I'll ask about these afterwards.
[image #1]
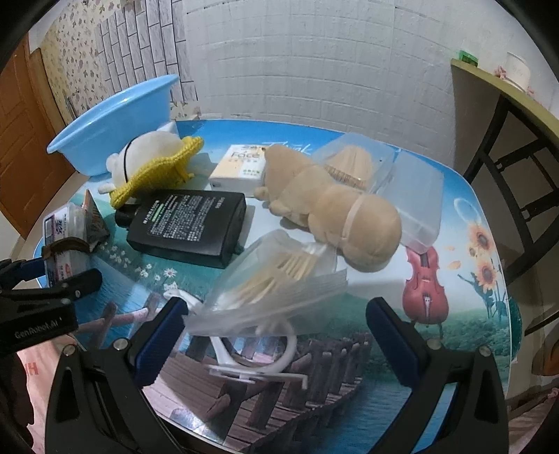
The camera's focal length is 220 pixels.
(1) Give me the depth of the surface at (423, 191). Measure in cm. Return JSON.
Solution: {"estimate_cm": 17.5}
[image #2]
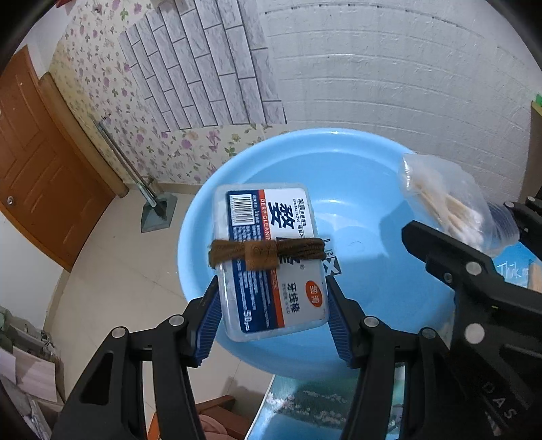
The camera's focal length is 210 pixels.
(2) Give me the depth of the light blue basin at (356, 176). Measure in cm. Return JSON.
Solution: {"estimate_cm": 20.6}
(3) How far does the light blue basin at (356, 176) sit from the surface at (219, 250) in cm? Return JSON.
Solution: {"estimate_cm": 17.5}
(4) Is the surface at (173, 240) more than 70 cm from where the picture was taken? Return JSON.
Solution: {"estimate": true}
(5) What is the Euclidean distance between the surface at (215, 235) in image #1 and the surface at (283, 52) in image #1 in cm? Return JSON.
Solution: {"estimate_cm": 66.2}
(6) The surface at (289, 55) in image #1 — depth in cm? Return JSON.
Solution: {"estimate_cm": 48.9}
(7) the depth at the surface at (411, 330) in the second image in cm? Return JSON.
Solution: {"estimate_cm": 10.5}
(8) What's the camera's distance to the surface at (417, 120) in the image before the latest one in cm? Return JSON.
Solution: {"estimate_cm": 53.8}
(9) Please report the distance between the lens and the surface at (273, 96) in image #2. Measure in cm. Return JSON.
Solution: {"estimate_cm": 44.7}
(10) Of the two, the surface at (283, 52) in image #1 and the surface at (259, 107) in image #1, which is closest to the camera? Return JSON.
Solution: {"estimate": "surface at (283, 52) in image #1"}
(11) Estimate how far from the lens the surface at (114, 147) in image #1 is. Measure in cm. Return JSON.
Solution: {"estimate_cm": 21.2}
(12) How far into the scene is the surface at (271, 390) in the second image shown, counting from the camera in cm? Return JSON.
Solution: {"estimate_cm": 14.9}
